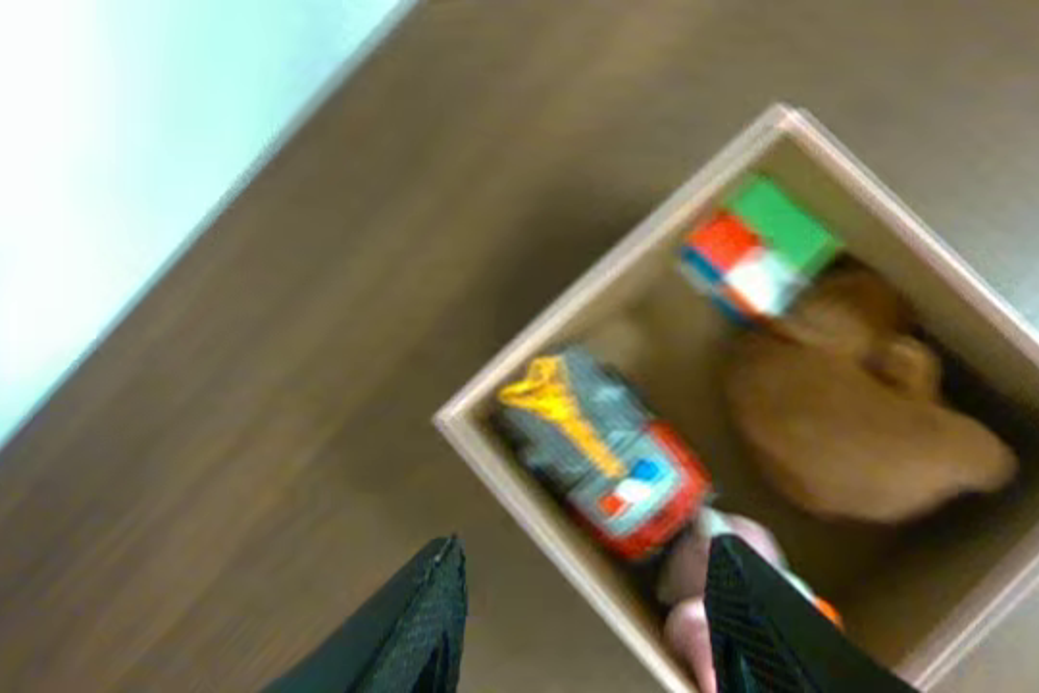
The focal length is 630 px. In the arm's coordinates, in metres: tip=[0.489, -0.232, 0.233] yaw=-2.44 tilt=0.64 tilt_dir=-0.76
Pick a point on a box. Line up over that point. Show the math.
Box: at (924, 580)
Where the gripper would land: (621, 501)
Offset right in the image: about 0.130 m
Offset up in the image: about -0.034 m
Image right, in the arm's axes = (cos(yaw), sin(yaw)) = (cos(-2.44), sin(-2.44)) = (-0.764, -0.645)
Image up, in the arm's axes = (-sin(yaw), cos(yaw)) = (0.645, -0.764)
Move = offset right * image right + offset up * image up = 0.130 * (-0.764, -0.645) + (-0.034) * (0.645, -0.764) = (-0.121, -0.058) m
Goal = tip + move = (0.489, -0.232) + (-0.121, -0.058) = (0.368, -0.290) m
Length of the move = sqrt((-0.121)^2 + (-0.058)^2) = 0.134 m
Already lined up (within 0.02 m)? 0.134 >= 0.02, so no
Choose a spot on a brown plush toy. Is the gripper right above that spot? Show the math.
Brown plush toy: at (868, 453)
Where the gripper would land: (621, 501)
Offset right in the image: about 0.101 m
Offset up in the image: about 0.020 m
Image right, in the arm's axes = (cos(yaw), sin(yaw)) = (cos(-2.44), sin(-2.44)) = (-0.764, -0.645)
Image up, in the arm's axes = (-sin(yaw), cos(yaw)) = (0.645, -0.764)
Move = offset right * image right + offset up * image up = 0.101 * (-0.764, -0.645) + 0.020 * (0.645, -0.764) = (-0.064, -0.080) m
Goal = tip + move = (0.489, -0.232) + (-0.064, -0.080) = (0.425, -0.312) m
Length of the move = sqrt((-0.064)^2 + (-0.080)^2) = 0.102 m
Lined up (within 0.02 m)? 0.102 >= 0.02, so no
